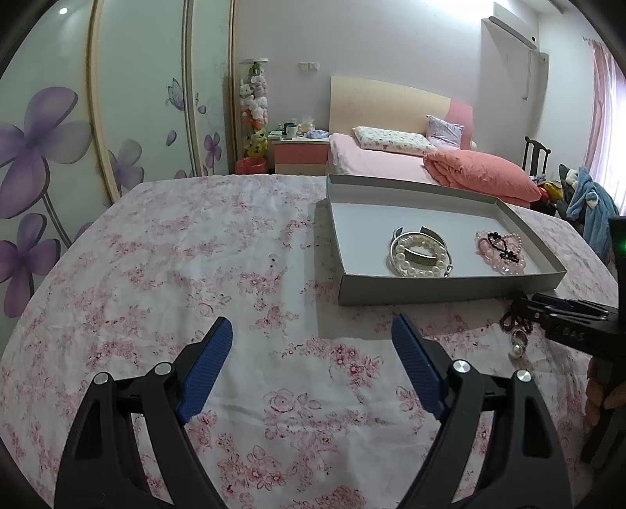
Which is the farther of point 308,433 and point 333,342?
point 333,342

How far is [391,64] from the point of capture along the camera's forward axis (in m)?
1.61

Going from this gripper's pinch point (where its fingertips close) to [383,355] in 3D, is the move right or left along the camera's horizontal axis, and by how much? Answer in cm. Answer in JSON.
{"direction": "right", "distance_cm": 5.2}

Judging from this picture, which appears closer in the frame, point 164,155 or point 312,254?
point 312,254

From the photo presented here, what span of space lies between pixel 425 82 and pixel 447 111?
0.36 m

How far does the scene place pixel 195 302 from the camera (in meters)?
0.19

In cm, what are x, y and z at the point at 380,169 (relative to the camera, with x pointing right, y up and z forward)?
(41.2, 51.8, 136.4)

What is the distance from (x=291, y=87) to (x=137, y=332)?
224.4cm

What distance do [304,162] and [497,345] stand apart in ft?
6.39

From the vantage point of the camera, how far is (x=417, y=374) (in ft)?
0.26

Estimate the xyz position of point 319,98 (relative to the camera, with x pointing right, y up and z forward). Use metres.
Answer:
(0.061, 1.403, 1.840)

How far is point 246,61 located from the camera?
151.1 cm

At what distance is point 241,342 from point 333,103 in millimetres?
2177

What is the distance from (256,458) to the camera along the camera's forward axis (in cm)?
10.0

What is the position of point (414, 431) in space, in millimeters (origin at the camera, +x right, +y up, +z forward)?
(65, -113, 113)

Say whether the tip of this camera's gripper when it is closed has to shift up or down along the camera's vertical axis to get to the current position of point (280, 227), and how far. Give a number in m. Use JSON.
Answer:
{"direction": "up", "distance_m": 0.067}

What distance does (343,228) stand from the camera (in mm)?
285

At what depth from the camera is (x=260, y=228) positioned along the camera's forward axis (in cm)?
28.1

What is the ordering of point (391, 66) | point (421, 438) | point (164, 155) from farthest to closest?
point (391, 66) → point (164, 155) → point (421, 438)

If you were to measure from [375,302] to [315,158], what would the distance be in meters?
1.88

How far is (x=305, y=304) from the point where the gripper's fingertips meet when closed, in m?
0.07

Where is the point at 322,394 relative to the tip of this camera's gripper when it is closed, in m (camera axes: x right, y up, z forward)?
(0.007, -0.055, 0.007)

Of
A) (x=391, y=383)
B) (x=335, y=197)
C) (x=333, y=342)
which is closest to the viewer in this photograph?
(x=391, y=383)

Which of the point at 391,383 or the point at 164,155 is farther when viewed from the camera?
the point at 164,155

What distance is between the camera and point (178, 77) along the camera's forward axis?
0.93 meters

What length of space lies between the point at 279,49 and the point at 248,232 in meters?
2.19

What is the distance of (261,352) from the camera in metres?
0.16
